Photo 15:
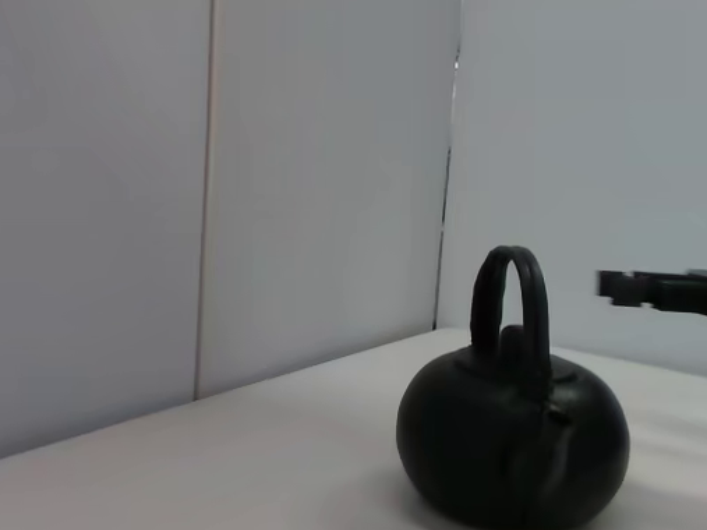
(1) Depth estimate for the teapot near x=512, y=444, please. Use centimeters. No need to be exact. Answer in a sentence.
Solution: From where the picture was taken, the teapot near x=512, y=444 is about 46 cm away.
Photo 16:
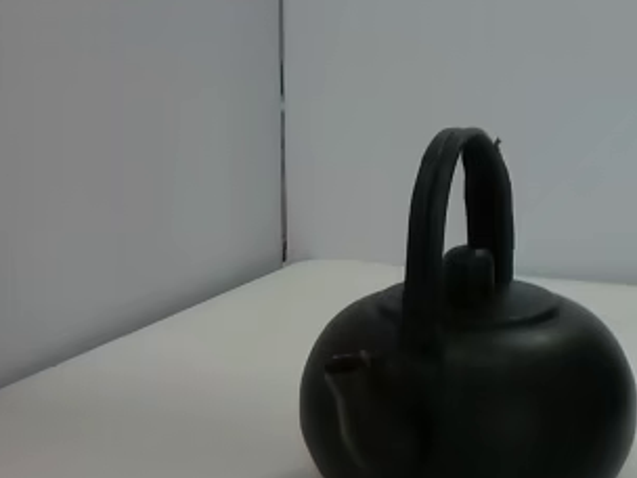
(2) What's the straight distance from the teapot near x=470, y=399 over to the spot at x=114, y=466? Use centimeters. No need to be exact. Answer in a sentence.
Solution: Taking depth into account, the teapot near x=470, y=399 and the spot at x=114, y=466 are 19 cm apart.
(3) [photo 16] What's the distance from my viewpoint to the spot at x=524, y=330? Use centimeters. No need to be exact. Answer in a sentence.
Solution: Measured from the camera, the spot at x=524, y=330 is 49 cm away.
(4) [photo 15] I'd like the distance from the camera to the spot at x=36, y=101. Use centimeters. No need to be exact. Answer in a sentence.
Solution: The distance between the lens and the spot at x=36, y=101 is 53 cm.
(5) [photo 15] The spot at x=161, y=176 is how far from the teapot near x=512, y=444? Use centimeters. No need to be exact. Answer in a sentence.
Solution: The distance from the teapot near x=512, y=444 to the spot at x=161, y=176 is 32 cm.
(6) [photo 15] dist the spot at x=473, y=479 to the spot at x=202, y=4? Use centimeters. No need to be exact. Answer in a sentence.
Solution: The vector from the spot at x=473, y=479 to the spot at x=202, y=4 has a length of 39 cm.
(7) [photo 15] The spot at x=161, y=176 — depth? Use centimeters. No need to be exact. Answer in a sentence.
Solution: In camera coordinates, the spot at x=161, y=176 has a depth of 62 cm.
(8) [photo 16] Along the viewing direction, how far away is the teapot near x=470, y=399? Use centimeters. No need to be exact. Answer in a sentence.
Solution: The teapot near x=470, y=399 has a depth from the camera of 47 cm.
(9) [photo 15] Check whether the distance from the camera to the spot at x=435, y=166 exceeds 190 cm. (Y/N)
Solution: N
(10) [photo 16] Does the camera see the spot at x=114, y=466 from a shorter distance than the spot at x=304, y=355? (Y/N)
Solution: Y
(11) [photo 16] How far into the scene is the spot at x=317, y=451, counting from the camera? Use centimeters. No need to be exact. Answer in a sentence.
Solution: By my estimate, the spot at x=317, y=451 is 51 cm from the camera.
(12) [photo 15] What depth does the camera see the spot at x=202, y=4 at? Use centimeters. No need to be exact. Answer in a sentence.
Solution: The camera is separated from the spot at x=202, y=4 by 63 cm.
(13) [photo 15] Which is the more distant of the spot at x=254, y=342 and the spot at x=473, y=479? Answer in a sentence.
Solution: Between the spot at x=254, y=342 and the spot at x=473, y=479, the one lying at greater depth is the spot at x=254, y=342.
